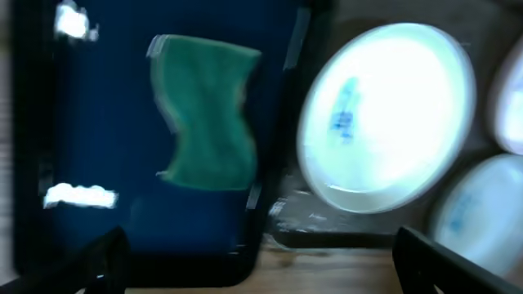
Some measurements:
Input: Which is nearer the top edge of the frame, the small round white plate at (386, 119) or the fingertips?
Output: The small round white plate at (386, 119)
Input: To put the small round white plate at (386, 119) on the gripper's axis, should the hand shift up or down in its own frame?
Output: Down
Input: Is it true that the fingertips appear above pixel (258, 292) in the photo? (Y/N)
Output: Y
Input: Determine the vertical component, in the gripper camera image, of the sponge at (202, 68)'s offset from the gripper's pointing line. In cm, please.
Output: Up by 4.1 centimeters
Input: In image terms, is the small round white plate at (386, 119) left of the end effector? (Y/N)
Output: N
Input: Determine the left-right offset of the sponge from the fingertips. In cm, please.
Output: Left by 4.1 centimeters
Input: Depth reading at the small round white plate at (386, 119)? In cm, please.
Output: 26.9 centimeters
